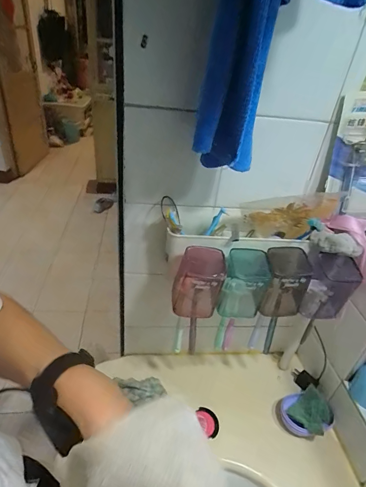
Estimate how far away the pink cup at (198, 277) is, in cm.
48.9
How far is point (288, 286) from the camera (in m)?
0.480
